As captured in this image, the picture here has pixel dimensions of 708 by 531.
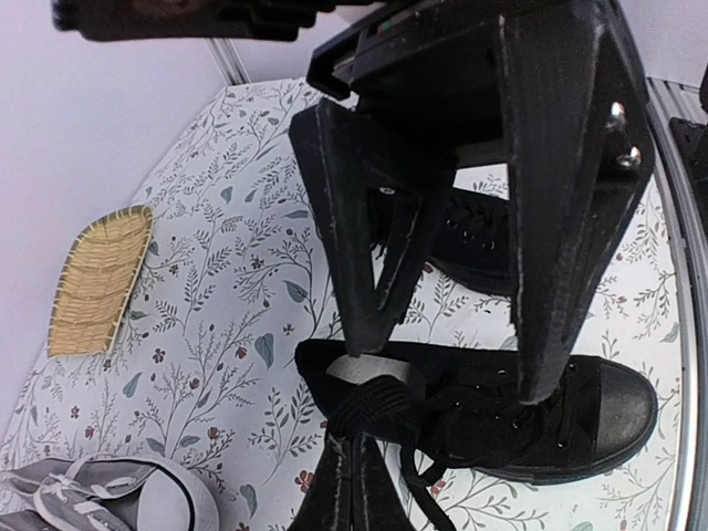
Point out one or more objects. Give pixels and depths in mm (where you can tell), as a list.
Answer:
- lace [382,404]
- shoe [498,420]: 208 mm

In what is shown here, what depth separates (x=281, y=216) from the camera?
0.409 m

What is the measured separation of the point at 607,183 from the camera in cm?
8.1

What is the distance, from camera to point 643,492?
0.177 m

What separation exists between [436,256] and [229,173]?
0.317 meters

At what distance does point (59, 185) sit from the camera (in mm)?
411

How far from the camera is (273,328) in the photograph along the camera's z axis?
33.2 centimetres

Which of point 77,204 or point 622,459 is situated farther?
point 77,204

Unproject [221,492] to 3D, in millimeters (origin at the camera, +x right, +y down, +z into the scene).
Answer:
(-105, 189, 255)

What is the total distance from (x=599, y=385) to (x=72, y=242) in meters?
0.623

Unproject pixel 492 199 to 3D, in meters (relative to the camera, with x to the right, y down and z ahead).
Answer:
(0.123, -0.052, 0.308)

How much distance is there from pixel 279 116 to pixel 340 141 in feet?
1.541

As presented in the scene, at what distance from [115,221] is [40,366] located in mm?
232

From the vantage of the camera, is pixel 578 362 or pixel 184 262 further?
pixel 184 262

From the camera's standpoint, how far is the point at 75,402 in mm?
335

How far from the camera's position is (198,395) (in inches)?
12.21

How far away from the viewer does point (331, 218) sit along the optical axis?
0.369ft

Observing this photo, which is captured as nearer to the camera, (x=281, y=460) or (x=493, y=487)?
(x=493, y=487)
